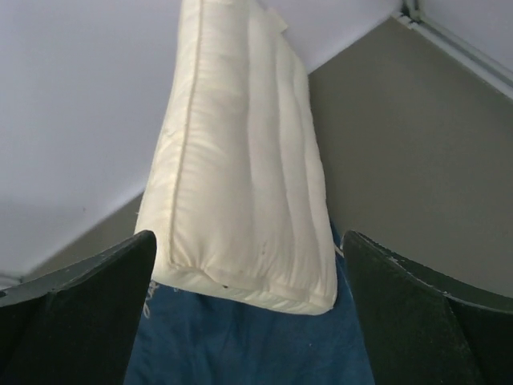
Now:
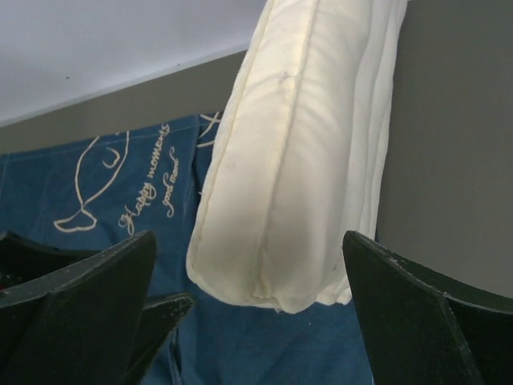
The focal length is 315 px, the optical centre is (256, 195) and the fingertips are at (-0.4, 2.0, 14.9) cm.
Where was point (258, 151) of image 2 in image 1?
[164, 178]
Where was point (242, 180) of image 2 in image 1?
[157, 197]
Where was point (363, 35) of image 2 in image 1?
[235, 96]
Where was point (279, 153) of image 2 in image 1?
[175, 174]
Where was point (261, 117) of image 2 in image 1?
[166, 157]
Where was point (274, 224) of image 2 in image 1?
[179, 215]
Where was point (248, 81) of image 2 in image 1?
[158, 143]
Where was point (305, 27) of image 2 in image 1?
[186, 102]
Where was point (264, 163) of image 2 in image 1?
[167, 182]
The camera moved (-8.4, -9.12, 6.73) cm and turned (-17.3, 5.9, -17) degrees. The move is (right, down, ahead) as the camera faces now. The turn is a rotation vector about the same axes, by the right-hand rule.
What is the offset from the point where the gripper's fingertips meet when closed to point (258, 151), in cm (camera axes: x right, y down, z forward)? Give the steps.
In image 1: (164, 178)
Lens distortion: small
With the camera's turn undone = (164, 178) rotated by (17.3, -5.9, 17) degrees = (144, 41)
Disparity in x = 144 - 258 = -114 px
Pixels from centre = 144 - 256 = -112 px
Depth = (focal length * move right - pixels from centre * move ahead) / disparity = (315 * (-8.4) - (-112) * 6.73) / (-114) = (-2646 - (-753.76)) / (-114) = -1892.24 / (-114) = 16.6 cm
Right of the camera = (x - centre x) * depth / focal length = (258 - 256) * 16.6 / 315 = 0.1 cm
Down from the camera = (y - centre y) * depth / focal length = (151 - 195) * 16.6 / 315 = -2.3 cm
Offset = (right, down, depth) - fingertips = (0.1, -2.3, 16.6) - (-0.4, 2.0, 14.9) = (0.5, -4.3, 1.7) cm
Between the fingers? no
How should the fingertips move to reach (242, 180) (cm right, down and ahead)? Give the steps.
In image 1: (157, 197)
Lens distortion: small
With the camera's turn undone = (157, 197) rotated by (17.3, -5.9, 17) degrees = (132, 60)
Disparity in y = 60 - 180 = -120 px
Pixels from centre = 60 - 195 = -135 px
Depth = (focal length * move down - pixels from centre * move ahead) / disparity = (315 * (-9.12) - (-135) * 6.73) / (-120) = (-2872.8 - (-908.55)) / (-120) = -1964.25 / (-120) = 16.4 cm
Right of the camera = (x - centre x) * depth / focal length = (242 - 256) * 16.4 / 315 = -0.7 cm
Down from the camera = (y - centre y) * depth / focal length = (180 - 195) * 16.4 / 315 = -0.8 cm
Offset = (right, down, depth) - fingertips = (-0.7, -0.8, 16.4) - (-0.4, 2.0, 14.9) = (-0.3, -2.8, 1.5) cm
Between the fingers? no
